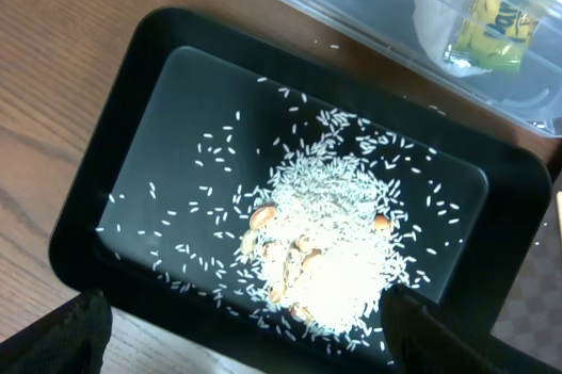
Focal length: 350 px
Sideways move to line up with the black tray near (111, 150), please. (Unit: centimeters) Looks like 8.9 centimeters to the left.
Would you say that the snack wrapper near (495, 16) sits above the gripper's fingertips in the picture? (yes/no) Yes.
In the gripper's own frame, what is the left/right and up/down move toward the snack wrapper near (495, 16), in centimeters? Move the gripper 15.1 centimeters to the right and 7.2 centimeters up.
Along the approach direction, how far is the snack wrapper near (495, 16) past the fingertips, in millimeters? 155 millimeters along the approach axis.
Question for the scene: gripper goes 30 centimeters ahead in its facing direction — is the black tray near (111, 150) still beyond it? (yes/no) no
